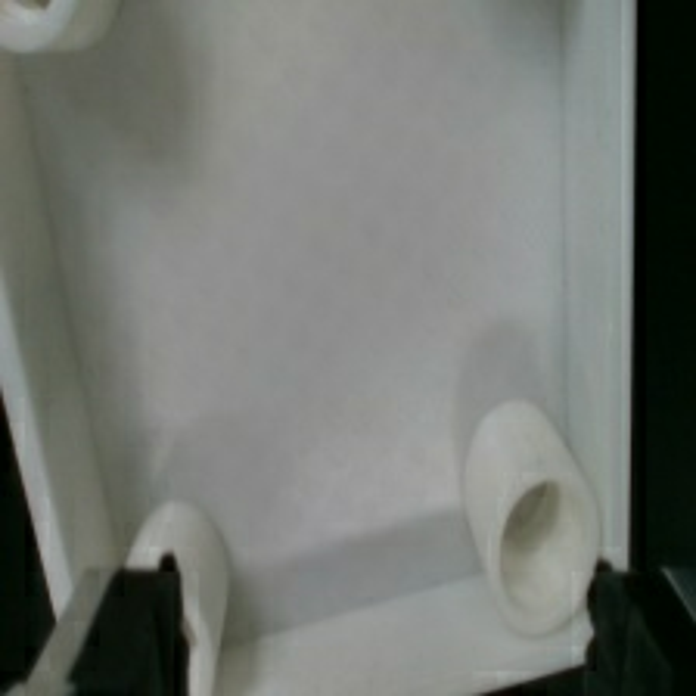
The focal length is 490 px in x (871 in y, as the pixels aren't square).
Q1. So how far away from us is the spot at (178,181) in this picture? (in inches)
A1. Roughly 5.7 in.

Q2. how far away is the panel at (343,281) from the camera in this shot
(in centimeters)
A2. Maybe 15.2 cm.

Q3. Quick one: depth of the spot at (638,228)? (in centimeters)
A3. Estimated at 15.5 cm.

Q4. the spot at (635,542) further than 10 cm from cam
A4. Yes

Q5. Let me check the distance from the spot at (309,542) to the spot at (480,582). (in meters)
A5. That's roughly 0.060 m.

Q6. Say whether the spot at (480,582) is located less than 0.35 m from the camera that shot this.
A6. Yes

